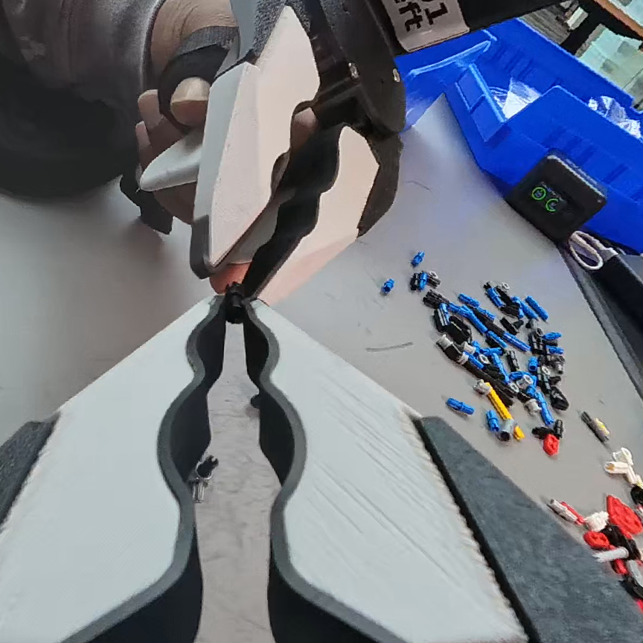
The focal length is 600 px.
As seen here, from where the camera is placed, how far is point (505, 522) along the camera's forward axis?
0.081 meters

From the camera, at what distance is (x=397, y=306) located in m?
0.404

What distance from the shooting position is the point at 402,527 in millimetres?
78

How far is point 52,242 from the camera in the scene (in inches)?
10.51

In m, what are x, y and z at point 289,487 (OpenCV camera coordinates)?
(-0.005, 0.024, 0.084)

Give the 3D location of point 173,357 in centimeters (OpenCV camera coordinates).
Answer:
(-2.8, 0.7, 10.8)

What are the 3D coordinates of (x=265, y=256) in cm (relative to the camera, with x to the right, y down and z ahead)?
(-1.8, -1.8, 17.4)

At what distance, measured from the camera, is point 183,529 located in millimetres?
73

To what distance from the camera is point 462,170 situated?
0.658 metres

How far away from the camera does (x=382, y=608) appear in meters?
0.067

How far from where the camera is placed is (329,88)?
0.751ft

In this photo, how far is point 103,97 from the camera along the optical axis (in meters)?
0.309
